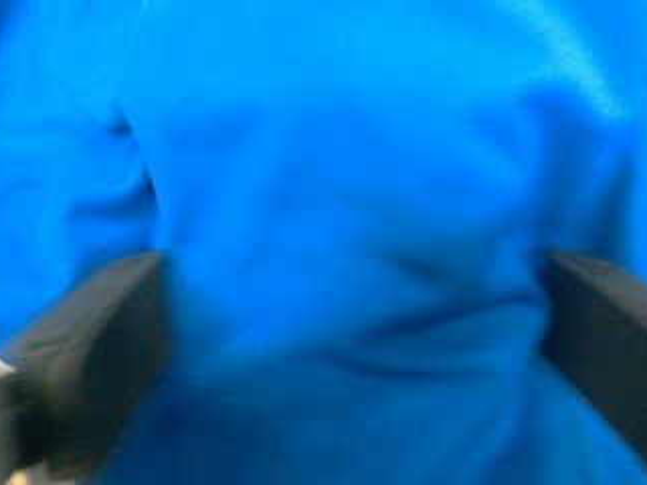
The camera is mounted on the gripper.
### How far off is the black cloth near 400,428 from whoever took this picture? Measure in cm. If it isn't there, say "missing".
missing

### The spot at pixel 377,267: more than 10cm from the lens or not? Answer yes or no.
No

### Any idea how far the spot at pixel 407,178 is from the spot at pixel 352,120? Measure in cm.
1.5cm

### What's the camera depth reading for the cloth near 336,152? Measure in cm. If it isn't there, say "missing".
8.4cm

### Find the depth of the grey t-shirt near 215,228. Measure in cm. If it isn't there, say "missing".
missing

